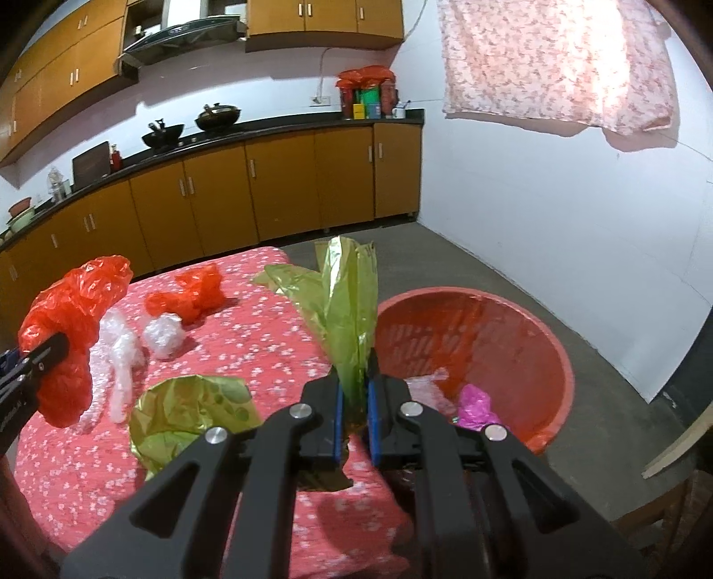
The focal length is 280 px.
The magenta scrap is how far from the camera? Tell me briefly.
35.6 centimeters or so.
